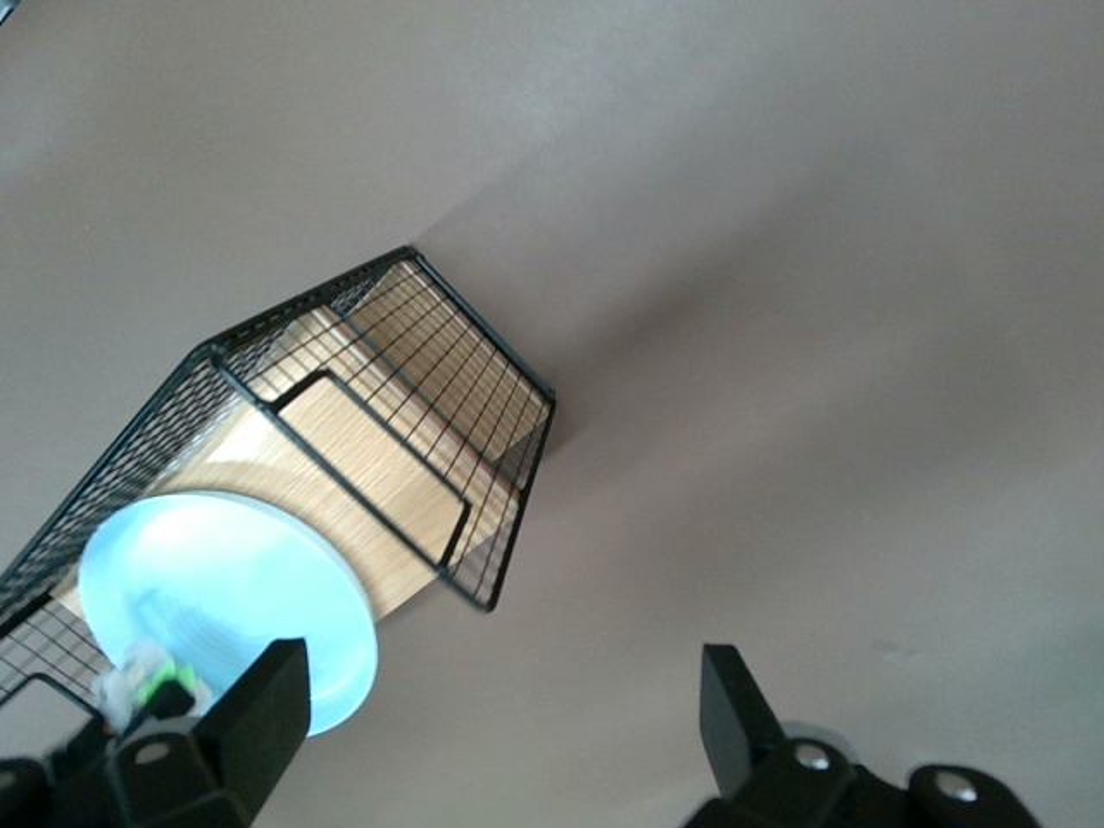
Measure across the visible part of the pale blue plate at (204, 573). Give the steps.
True span ≈ 17.9 cm
Edges: (86, 546), (377, 650)
Span in the image = √((377 − 86)² + (650 − 546)²) = 309 px
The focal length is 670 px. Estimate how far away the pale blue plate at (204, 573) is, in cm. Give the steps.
Depth = focal length × true span ÷ span in the image = 670 × 17.9 ÷ 309 = 38.8 cm
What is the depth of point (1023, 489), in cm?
49.8
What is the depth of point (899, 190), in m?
0.424
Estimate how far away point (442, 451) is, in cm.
36.4
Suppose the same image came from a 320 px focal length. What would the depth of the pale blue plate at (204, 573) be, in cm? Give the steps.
Depth = focal length × true span ÷ span in the image = 320 × 17.9 ÷ 309 = 18.5 cm
